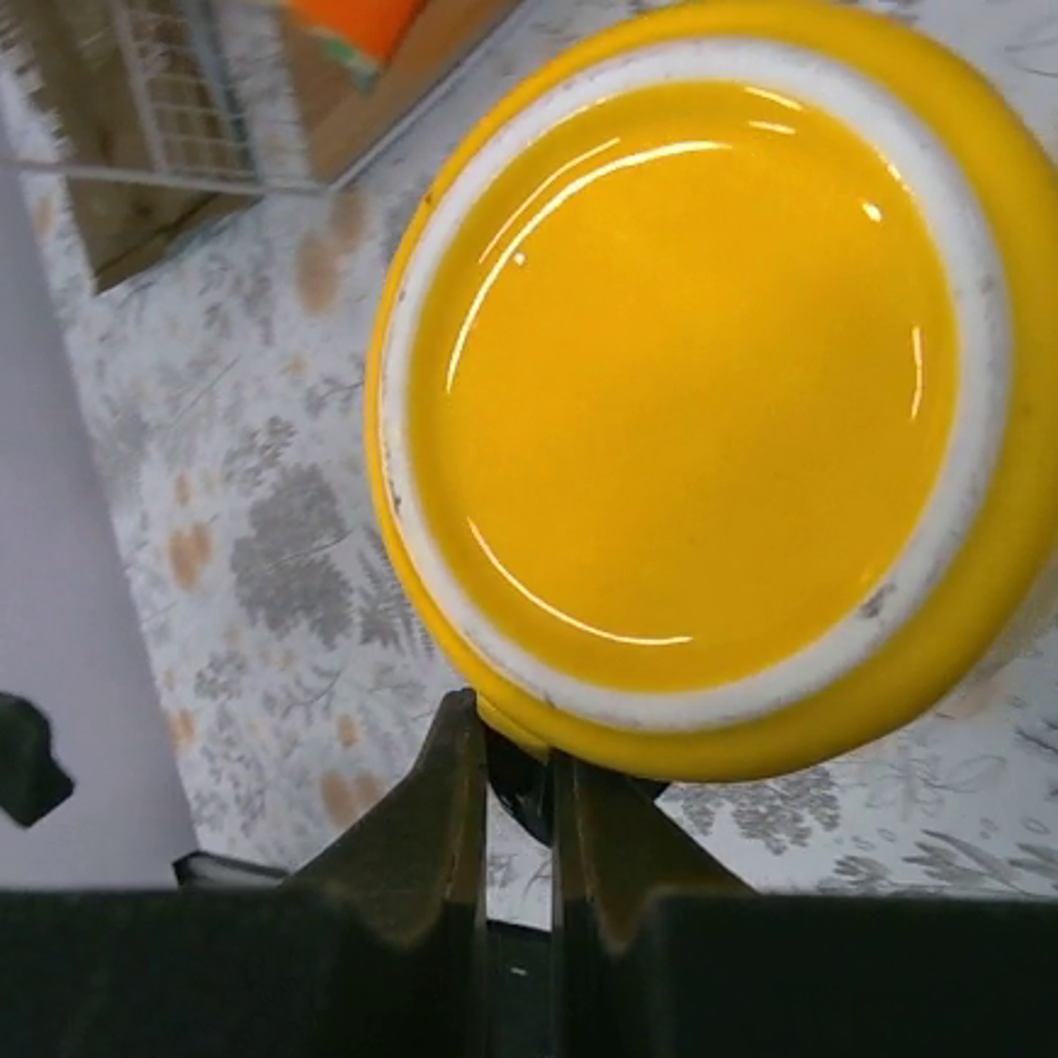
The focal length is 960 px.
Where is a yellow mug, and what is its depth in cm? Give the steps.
Position in the image: (745, 402)
Edge pixels: (569, 53), (902, 721)
Apparent size = √((902 − 569)² + (721 − 53)²) = 746 px
Real size ≈ 7.8 cm
Depth = focal length × real size ÷ apparent size = 960 × 7.8 ÷ 746 = 10.0 cm
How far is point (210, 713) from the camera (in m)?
0.697
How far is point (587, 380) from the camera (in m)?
0.103
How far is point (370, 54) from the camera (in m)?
0.368
